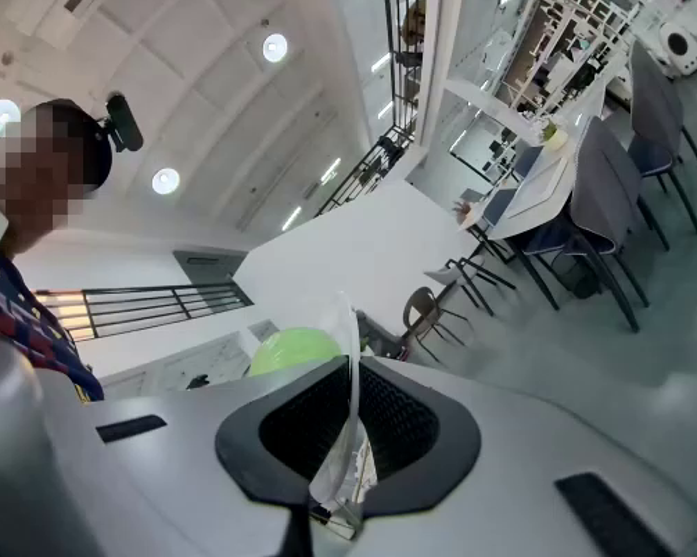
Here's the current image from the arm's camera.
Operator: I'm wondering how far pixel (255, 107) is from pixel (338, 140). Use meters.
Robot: 3.54m.
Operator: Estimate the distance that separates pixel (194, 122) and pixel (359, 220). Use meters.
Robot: 4.43m.
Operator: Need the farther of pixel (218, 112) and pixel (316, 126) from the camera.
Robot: Pixel (316, 126).
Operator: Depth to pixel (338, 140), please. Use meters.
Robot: 6.86m.
